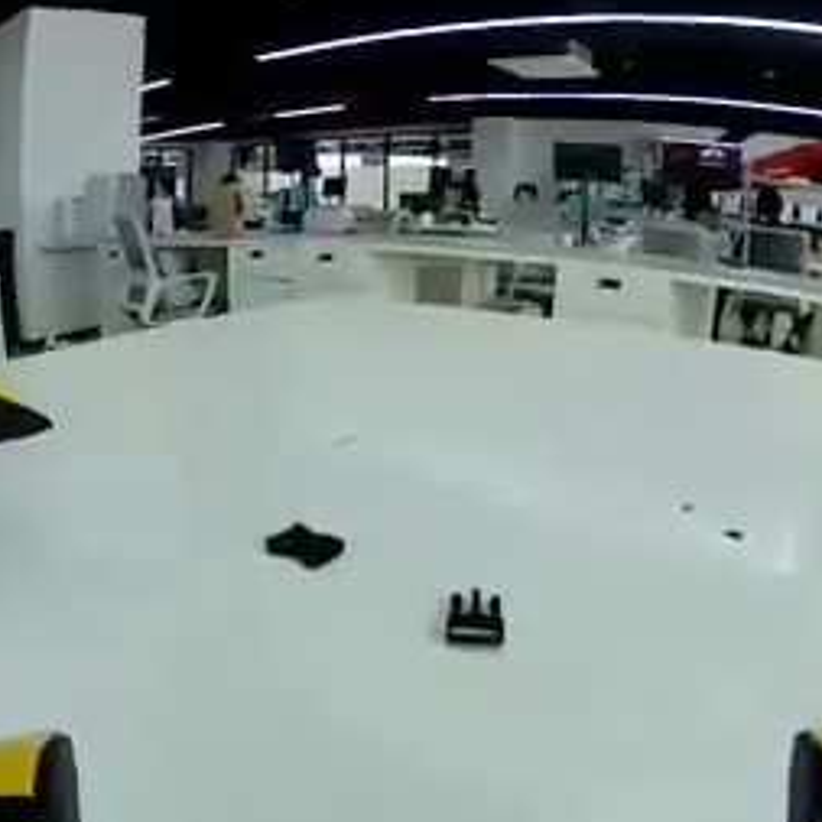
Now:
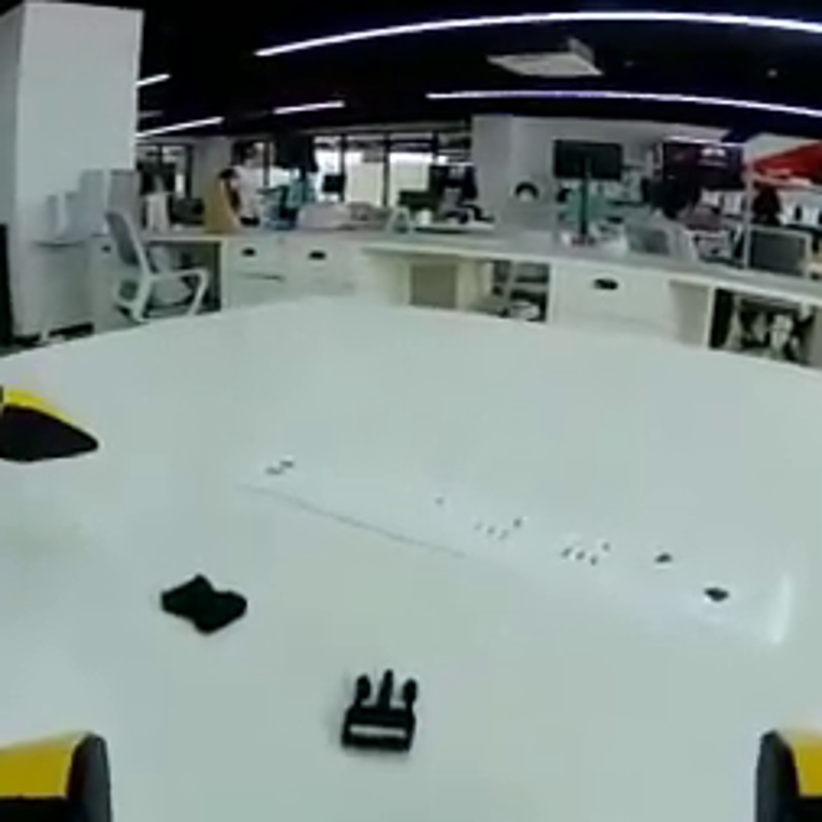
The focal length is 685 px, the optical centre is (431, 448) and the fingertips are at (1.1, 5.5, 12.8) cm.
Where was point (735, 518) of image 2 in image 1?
[745, 500]
